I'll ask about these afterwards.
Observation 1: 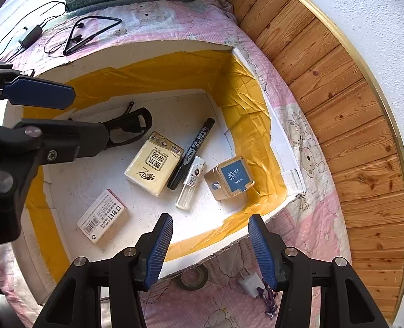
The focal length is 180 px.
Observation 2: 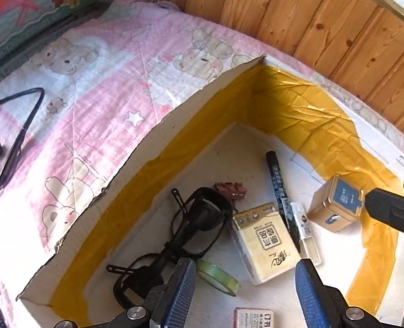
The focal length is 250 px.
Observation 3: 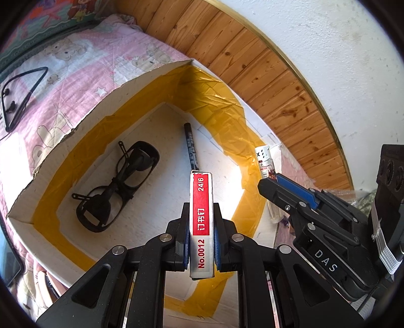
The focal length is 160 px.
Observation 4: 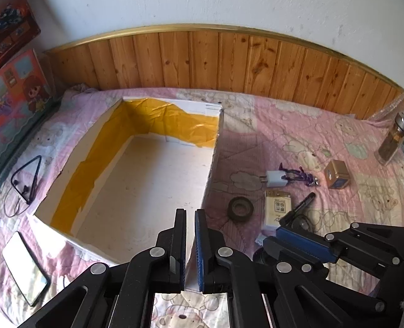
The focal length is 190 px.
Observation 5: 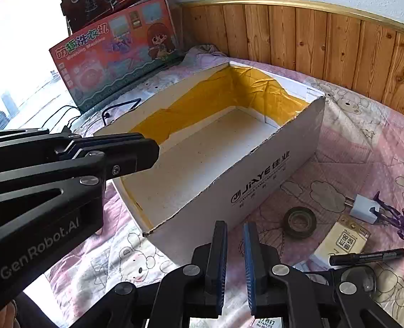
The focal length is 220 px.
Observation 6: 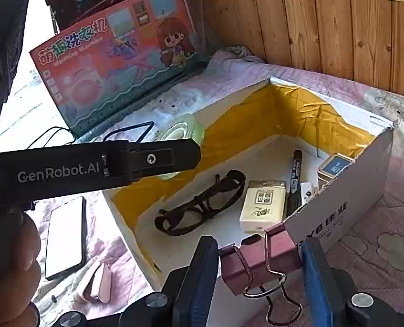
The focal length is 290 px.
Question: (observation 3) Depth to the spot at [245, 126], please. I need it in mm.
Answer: 269 mm

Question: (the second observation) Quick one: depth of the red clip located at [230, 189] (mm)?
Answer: 284 mm

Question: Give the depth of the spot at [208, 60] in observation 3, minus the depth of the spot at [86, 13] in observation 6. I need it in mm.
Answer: -325 mm

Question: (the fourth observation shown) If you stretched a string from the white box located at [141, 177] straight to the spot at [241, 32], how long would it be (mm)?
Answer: 483 mm

